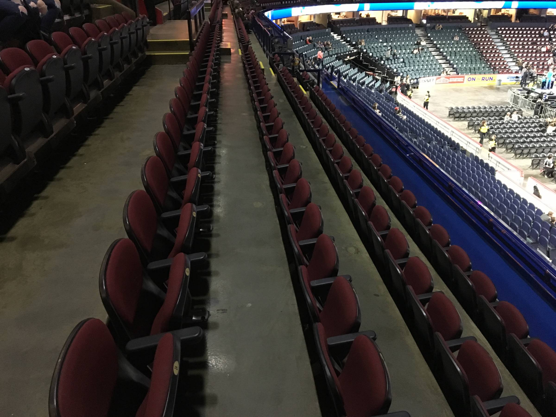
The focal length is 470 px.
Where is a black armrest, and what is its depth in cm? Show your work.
Location: (156, 338)
Edges: (125, 347), (202, 332)
Span in pixels = sqrt((202 - 125)**2 + (347 - 332)**2) = 78 px
Physical span ~ 34.3 cm
Depth = focal length * physical span / span in pixels = 470 * 34.3 / 78 = 206.7 cm
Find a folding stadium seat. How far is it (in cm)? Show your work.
Location: (145, 295)
Edges: (100, 268), (198, 323)
Span in pixels = sqrt((198 - 100)**2 + (323 - 268)**2) = 112 px
Physical span ~ 51.2 cm
Depth = focal length * physical span / span in pixels = 470 * 51.2 / 112 = 214.9 cm
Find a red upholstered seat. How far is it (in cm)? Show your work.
Location: (479, 371)
Edges: (465, 341), (493, 398)
Span in pixels = sqrt((493 - 465)**2 + (398 - 341)**2) = 64 px
Physical span ~ 34.6 cm
Depth = focal length * physical span / span in pixels = 470 * 34.6 / 64 = 254.1 cm
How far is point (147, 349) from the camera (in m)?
2.050
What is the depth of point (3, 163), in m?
2.818
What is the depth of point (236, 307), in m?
2.614
